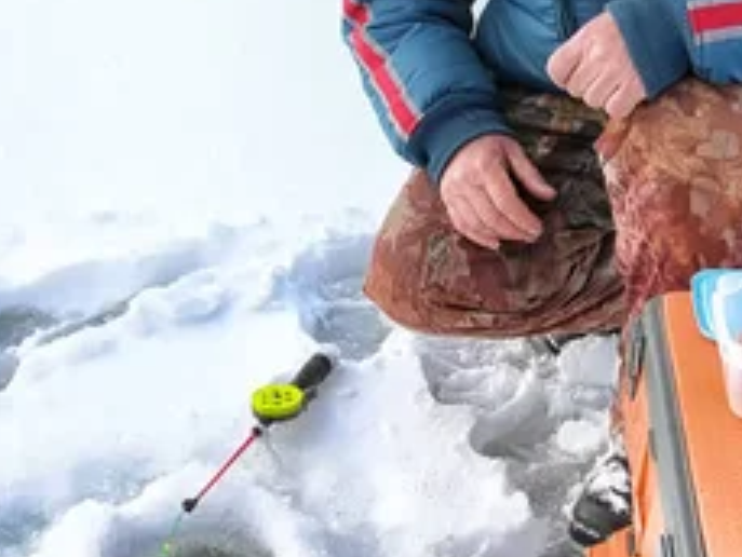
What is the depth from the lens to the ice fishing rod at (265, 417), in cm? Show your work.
Edge pixels: (181, 503), (335, 363)
True span across the line of sight ≈ 28.9 cm
Span in the image = √((335 − 181)² + (503 − 363)²) = 208 px
Focal length ≈ 1410 px
Depth = focal length × true span / span in the image = 1410 × 28.9 / 208 = 195.9 cm
